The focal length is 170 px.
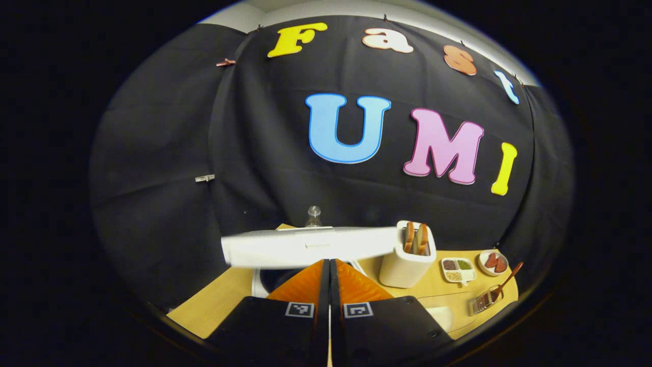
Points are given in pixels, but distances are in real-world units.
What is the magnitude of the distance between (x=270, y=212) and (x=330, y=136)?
47.2 centimetres

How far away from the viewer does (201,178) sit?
607 mm

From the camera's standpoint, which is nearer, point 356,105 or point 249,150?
point 356,105

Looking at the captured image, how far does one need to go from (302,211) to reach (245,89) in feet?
2.26

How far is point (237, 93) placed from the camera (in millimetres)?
566

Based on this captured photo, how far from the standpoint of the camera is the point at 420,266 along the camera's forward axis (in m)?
0.32

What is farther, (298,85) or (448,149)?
(298,85)

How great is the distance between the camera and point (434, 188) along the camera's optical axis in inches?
21.28

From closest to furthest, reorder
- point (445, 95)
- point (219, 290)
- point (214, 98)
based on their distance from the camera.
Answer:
point (219, 290) < point (445, 95) < point (214, 98)

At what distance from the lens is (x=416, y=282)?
350 millimetres

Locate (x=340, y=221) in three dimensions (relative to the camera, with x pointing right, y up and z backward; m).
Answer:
(0.053, -0.163, -0.660)

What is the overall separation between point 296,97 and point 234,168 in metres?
0.46

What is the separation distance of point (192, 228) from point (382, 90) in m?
1.09

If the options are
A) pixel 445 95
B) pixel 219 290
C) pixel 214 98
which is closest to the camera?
pixel 219 290

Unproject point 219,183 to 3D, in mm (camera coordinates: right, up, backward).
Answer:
(-545, 20, -690)

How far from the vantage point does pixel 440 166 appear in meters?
0.51

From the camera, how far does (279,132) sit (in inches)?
24.02

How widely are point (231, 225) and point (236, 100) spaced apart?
2.397 ft

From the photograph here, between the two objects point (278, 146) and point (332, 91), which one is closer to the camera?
point (332, 91)

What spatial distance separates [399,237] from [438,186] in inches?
12.31

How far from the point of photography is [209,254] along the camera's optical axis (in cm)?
66.7

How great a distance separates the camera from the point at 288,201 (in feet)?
2.20

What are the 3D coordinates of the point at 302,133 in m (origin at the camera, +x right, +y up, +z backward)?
(-0.100, 0.238, -0.608)
